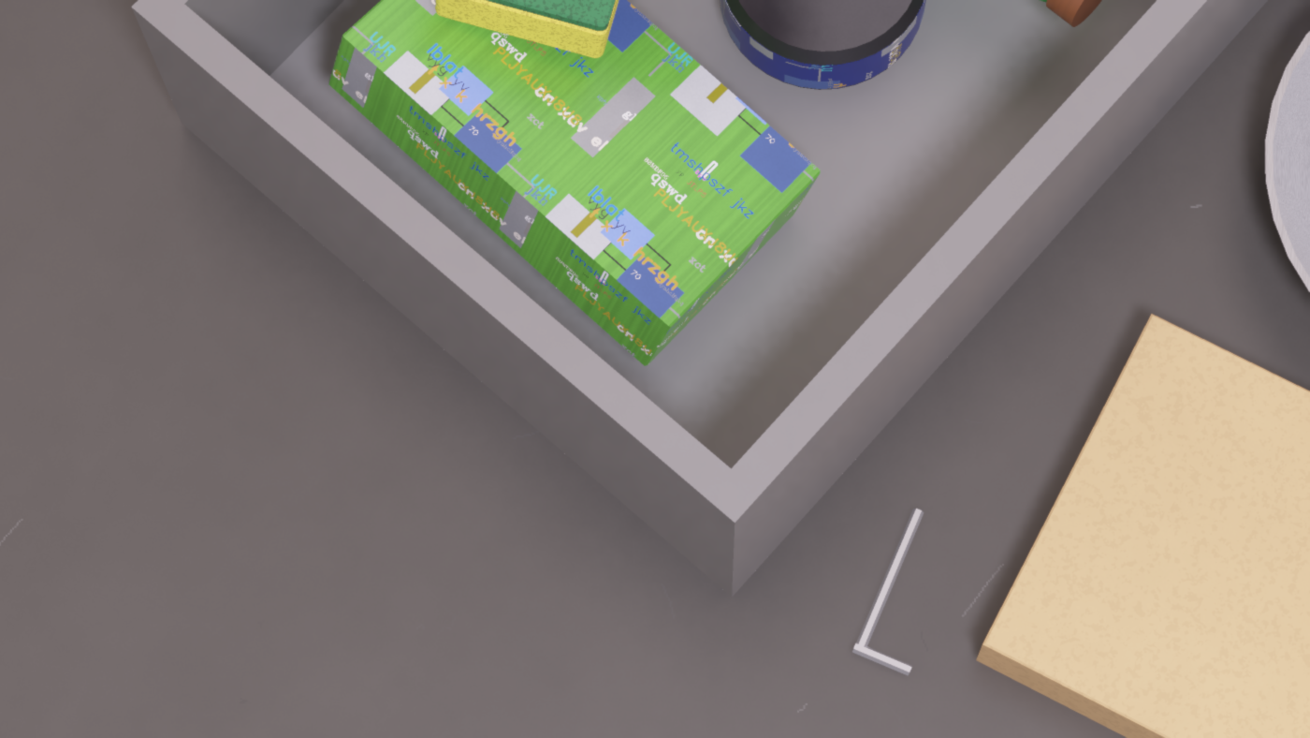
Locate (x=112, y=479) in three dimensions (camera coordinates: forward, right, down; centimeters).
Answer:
(126.6, -21.5, 4.4)

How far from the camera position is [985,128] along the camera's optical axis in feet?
4.267

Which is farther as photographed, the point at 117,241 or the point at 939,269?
the point at 117,241

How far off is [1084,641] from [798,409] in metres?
0.156

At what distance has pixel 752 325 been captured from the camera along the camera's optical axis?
50.31 inches

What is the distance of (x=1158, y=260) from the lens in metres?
1.286

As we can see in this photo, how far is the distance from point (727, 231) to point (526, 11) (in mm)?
114

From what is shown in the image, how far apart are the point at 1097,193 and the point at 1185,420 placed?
112 millimetres

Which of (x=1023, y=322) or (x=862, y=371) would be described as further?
(x=1023, y=322)

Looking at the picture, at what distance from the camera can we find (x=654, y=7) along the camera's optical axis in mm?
1318

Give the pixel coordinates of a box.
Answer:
(583, 156)

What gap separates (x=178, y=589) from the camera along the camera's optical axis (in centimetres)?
125.3

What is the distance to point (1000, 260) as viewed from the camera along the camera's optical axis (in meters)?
1.217

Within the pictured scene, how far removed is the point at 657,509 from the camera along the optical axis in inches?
47.96

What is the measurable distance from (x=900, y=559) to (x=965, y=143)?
176 mm

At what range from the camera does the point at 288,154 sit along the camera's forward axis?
119.8 centimetres

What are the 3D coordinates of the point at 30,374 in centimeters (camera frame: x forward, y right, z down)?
(127.9, -25.0, 0.2)
